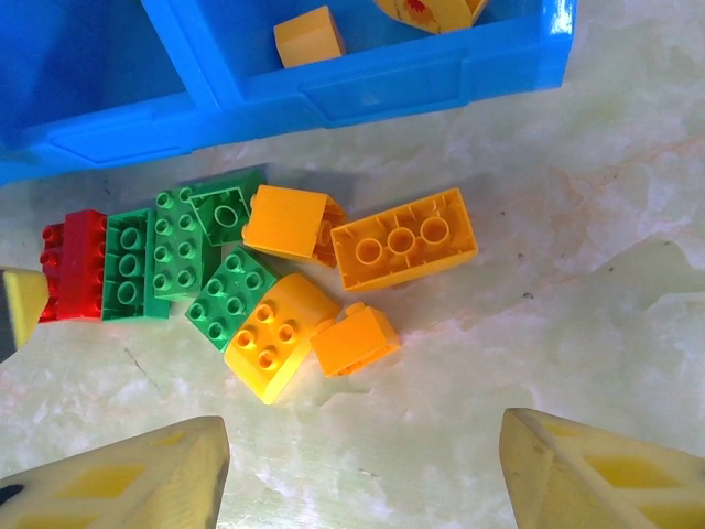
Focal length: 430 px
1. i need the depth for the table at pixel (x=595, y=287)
approx. 7.5 in
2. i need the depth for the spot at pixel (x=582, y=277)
approx. 7.6 in
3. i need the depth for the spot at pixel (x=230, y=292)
approx. 8.9 in
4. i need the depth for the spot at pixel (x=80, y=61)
approx. 11.5 in
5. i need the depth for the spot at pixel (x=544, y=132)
approx. 8.3 in
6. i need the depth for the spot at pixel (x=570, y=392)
approx. 7.3 in
